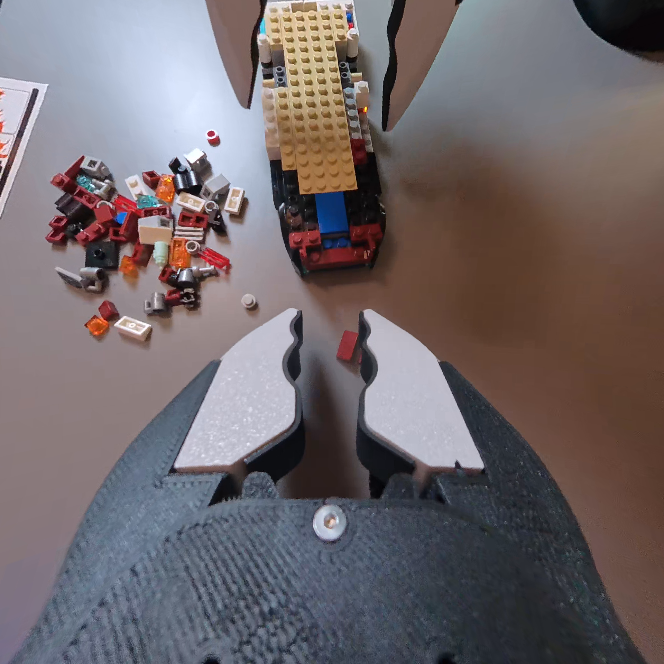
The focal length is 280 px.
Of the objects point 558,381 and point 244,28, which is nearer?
point 244,28

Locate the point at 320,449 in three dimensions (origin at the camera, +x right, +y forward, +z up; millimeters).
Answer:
(-6, 147, -62)

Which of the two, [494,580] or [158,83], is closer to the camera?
[494,580]

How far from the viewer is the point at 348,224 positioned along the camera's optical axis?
0.150 meters

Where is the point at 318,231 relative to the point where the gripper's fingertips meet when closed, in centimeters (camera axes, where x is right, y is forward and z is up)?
(-0.7, 0.1, 4.4)

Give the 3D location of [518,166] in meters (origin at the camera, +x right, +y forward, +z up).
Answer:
(0.122, 0.182, 0.108)

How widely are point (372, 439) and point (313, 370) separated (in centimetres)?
8.7

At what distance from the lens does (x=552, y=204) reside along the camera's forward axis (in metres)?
0.177

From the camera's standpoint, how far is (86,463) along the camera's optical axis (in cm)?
14.2

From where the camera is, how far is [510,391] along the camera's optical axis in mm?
155

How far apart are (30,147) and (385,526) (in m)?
0.280

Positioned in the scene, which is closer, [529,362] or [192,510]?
[192,510]

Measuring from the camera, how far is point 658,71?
199 mm

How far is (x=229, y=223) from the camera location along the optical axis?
0.558 feet

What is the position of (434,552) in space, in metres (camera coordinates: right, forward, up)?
(0.017, 0.046, -0.037)

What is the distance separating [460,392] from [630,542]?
0.155 m

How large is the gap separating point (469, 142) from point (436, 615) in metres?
0.234

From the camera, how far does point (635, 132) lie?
0.620 feet

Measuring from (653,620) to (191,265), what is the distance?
0.982 feet

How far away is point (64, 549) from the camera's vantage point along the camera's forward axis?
0.441 feet

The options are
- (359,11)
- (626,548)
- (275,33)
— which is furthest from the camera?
(359,11)

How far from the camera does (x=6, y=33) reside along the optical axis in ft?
0.627

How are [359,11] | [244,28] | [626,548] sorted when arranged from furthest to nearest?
[359,11] > [626,548] > [244,28]

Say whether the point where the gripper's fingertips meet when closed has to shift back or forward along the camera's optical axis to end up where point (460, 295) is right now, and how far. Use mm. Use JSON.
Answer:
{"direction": "forward", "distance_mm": 21}

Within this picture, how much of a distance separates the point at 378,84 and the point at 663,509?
0.301 meters

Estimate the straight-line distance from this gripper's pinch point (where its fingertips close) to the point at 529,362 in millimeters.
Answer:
116

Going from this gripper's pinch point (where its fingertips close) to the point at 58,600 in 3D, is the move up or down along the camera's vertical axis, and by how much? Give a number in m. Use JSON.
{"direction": "down", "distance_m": 0.051}
